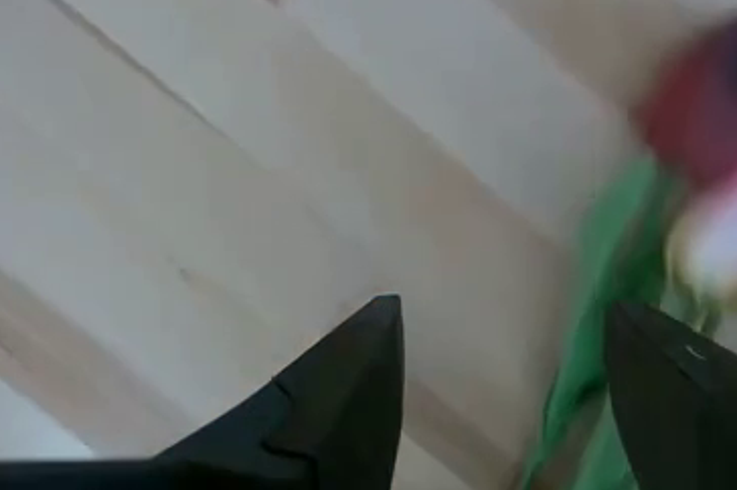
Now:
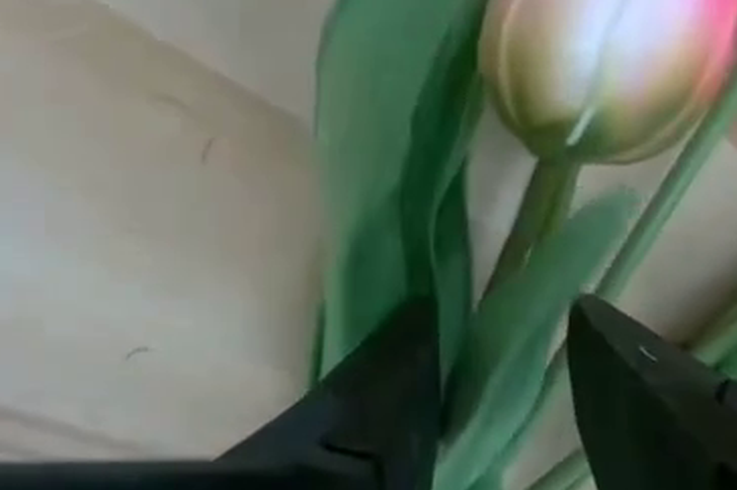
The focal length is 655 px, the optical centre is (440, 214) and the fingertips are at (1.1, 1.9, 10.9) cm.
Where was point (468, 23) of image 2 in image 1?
[654, 244]
